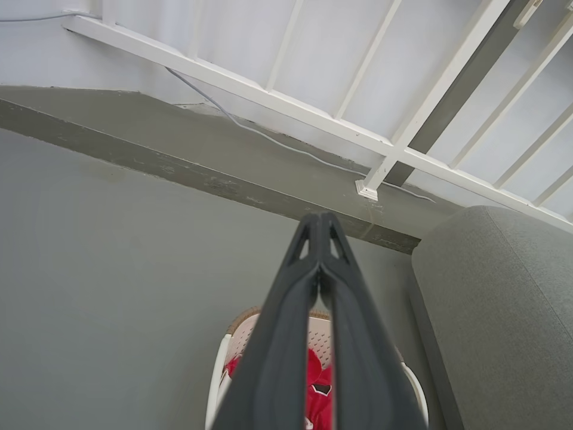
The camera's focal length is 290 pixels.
Operator: How far are the spot at pixel (59, 62) and the spot at pixel (133, 278) from each other? (Unit: centimeters) Roughly is fine. Answer in JSON.
Robot: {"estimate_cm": 55}
Operator: How far from the camera would you say the spot at pixel (59, 62) is? (Unit: centimeters) Roughly is fine. Answer in JSON.
Robot: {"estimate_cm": 68}
Operator: Which of the spot at pixel (508, 63) and the spot at pixel (133, 278) is at the greater distance from the camera? Answer in JSON.
Robot: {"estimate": "spot at pixel (508, 63)"}
Operator: Camera distance of the spot at pixel (385, 206)? (Unit: centimeters) Roughly is fine. Answer in JSON.
Robot: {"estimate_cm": 90}
